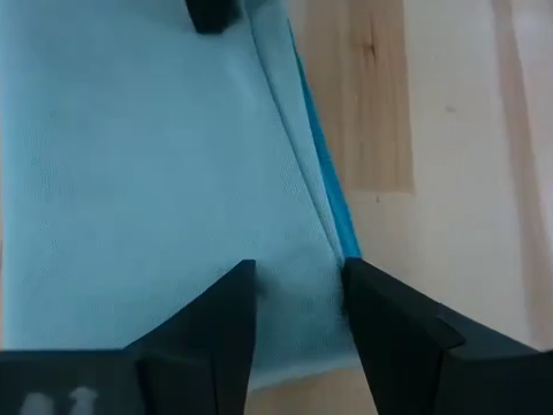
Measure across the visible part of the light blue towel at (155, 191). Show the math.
True span ≈ 10.1 cm
Edges: (2, 198), (324, 184)
Apparent span = sqrt((324 - 2)^2 + (198 - 184)^2) = 322 px
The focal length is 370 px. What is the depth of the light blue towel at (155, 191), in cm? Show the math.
Distance = focal length * true span / apparent span = 370 * 10.1 / 322 = 11.6 cm
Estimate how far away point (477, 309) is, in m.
0.110
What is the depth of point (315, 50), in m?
0.137
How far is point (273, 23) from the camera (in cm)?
13.6
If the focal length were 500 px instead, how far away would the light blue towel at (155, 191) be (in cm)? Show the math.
Distance = focal length * true span / apparent span = 500 * 10.1 / 322 = 15.7 cm
